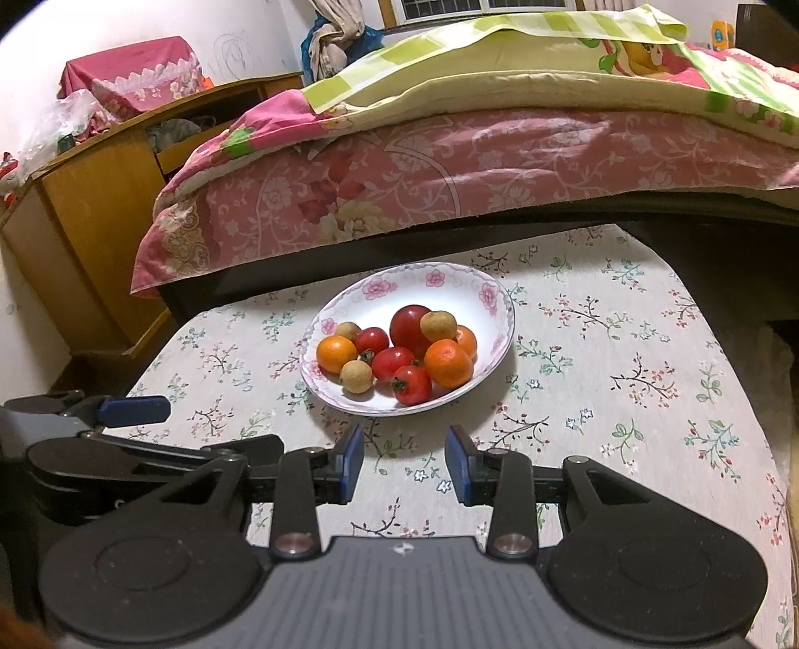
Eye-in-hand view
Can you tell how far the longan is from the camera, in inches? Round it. 11 inches.
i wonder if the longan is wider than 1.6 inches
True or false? False.
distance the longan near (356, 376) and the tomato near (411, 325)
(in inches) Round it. 2 inches.
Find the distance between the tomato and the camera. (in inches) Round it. 12 inches.
